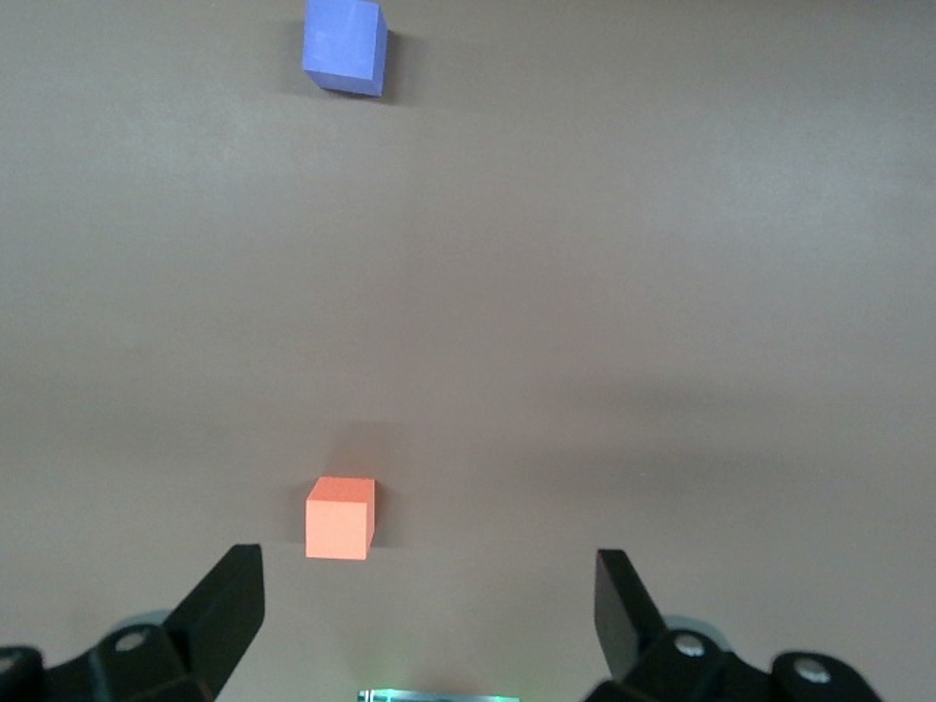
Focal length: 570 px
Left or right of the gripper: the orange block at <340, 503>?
left
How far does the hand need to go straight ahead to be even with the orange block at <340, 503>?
384mm
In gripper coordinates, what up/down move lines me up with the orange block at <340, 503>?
down by 135mm
